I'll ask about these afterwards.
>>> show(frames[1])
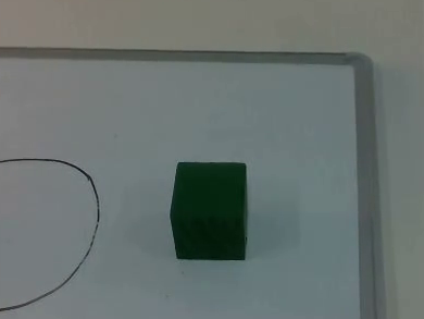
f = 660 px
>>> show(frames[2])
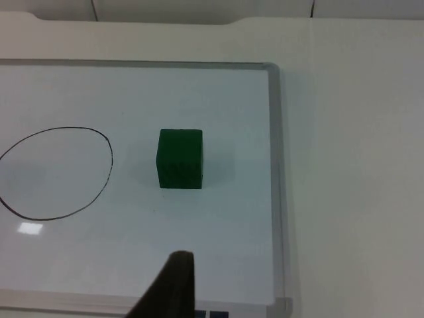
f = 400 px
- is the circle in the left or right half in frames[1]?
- left
